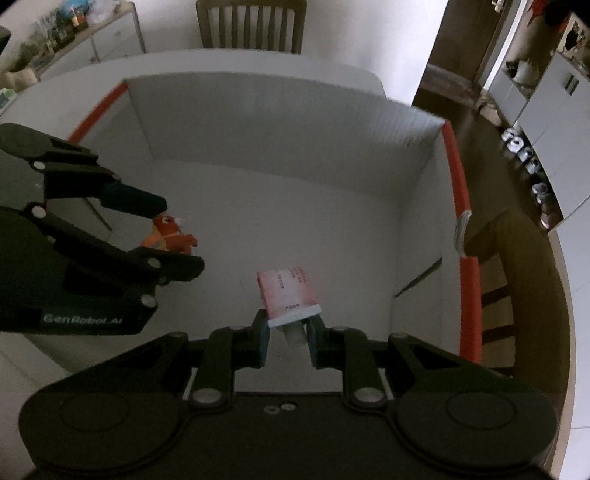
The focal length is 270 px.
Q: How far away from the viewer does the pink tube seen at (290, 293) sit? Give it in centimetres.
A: approx. 14.5 centimetres
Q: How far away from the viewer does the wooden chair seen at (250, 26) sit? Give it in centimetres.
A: approx. 83.6 centimetres
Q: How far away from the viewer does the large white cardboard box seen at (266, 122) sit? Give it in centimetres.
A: approx. 21.2 centimetres
